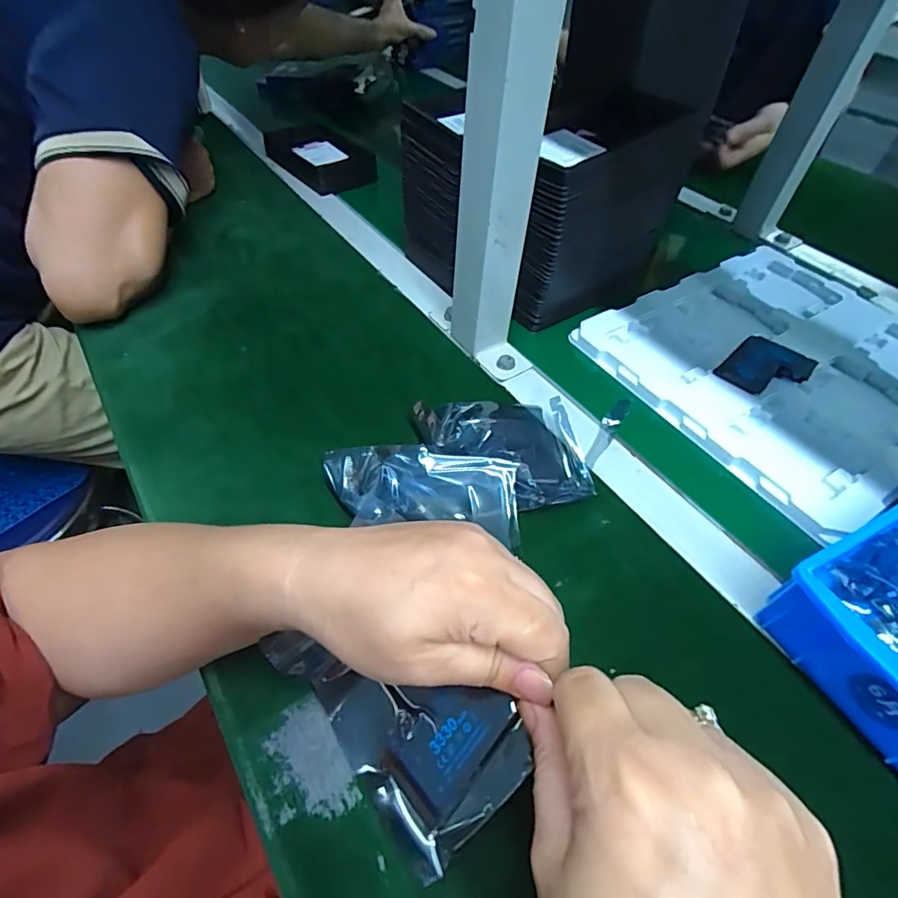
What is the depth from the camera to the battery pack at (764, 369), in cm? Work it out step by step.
Opposite edges: (712, 372), (816, 362)
Actual span across the view: about 9.5 cm
Span in pixels = sqrt((816 - 712)^2 + (372 - 362)^2) = 104 px
Focal length: about 500 px
Depth = focal length * actual span / span in pixels = 500 * 9.5 / 104 = 45.7 cm
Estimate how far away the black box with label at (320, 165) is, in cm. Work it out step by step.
Opposite edges: (268, 132), (367, 186)
Actual span across the view: about 16.1 cm
Span in pixels = sqrt((367 - 268)^2 + (186 - 132)^2) = 113 px
Depth = focal length * actual span / span in pixels = 500 * 16.1 / 113 = 71.2 cm
